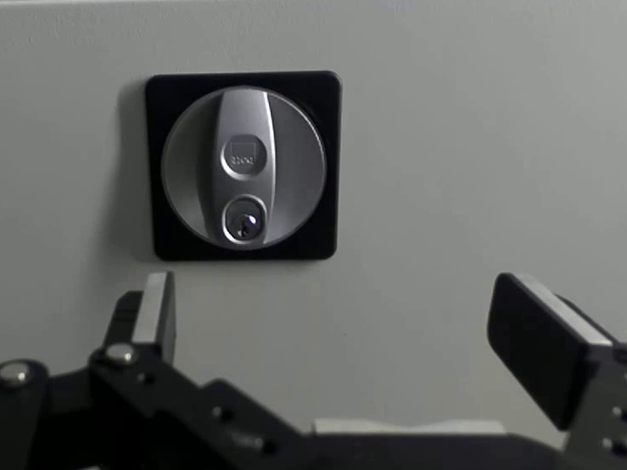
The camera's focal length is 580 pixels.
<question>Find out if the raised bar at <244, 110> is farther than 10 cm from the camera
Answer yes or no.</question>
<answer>Yes.</answer>
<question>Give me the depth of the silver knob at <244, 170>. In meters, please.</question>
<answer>0.271 m.</answer>
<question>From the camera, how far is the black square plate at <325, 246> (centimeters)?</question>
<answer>29.6 cm.</answer>
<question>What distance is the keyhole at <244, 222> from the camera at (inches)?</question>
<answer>10.8 in.</answer>
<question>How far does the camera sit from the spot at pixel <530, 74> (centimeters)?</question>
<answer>29.7 cm.</answer>
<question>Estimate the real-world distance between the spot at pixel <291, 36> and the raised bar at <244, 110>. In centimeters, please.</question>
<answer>4.4 cm.</answer>
